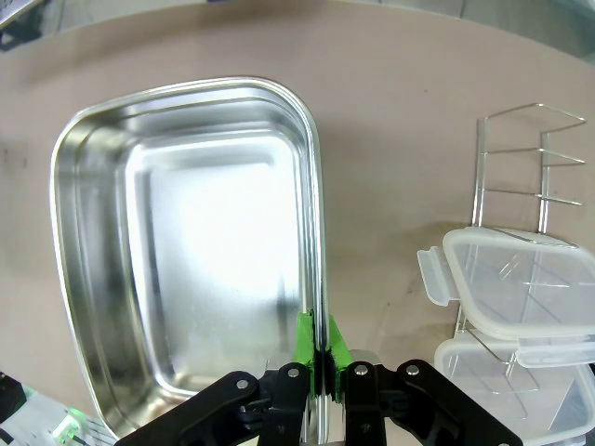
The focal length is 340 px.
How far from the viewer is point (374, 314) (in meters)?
0.329

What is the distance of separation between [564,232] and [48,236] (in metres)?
0.656

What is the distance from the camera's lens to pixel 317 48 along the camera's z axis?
0.296m

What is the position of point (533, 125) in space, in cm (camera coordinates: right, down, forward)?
(23.8, -10.6, 26.2)

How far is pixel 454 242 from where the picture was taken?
292 millimetres

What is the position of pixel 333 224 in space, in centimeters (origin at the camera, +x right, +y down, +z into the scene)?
(4.0, -0.9, 32.3)

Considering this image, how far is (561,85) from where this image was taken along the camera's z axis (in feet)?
0.802

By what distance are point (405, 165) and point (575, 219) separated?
0.201 metres

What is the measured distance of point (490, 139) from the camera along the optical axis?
0.276m

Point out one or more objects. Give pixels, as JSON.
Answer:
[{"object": "wire rack", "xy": [521, 167]}]

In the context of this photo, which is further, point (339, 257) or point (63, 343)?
point (63, 343)

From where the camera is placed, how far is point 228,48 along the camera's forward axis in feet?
1.030

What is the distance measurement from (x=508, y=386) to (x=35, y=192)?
0.687 meters

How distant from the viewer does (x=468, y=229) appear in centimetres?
29.5

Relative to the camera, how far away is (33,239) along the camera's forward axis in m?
0.422

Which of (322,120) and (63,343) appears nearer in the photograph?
(322,120)

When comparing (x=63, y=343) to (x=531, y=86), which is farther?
(x=63, y=343)

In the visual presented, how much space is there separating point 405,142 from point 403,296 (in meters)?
0.149
